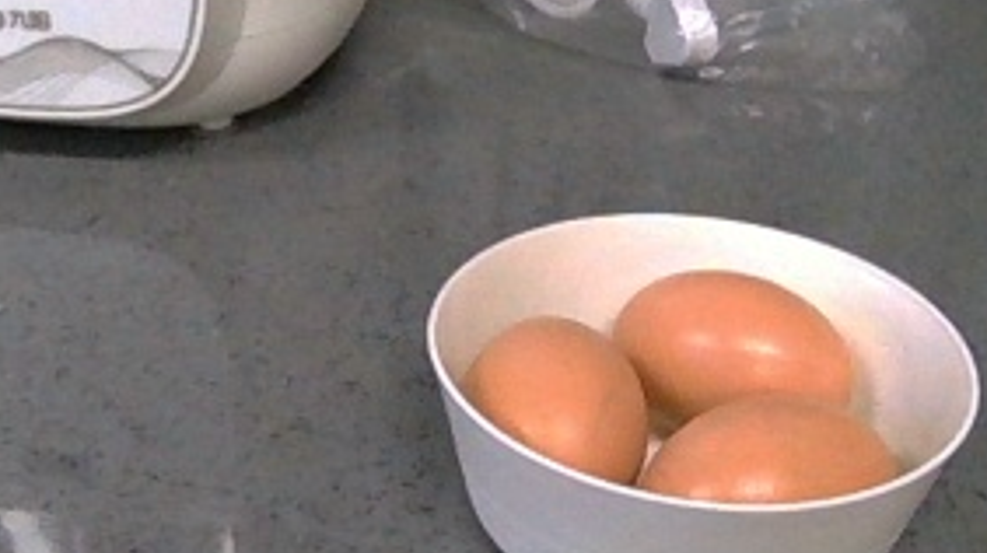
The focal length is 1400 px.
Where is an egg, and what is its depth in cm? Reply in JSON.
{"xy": [547, 379], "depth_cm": 30.0}
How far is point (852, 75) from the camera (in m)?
0.56
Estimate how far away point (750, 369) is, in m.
0.32
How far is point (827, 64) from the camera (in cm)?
56.4
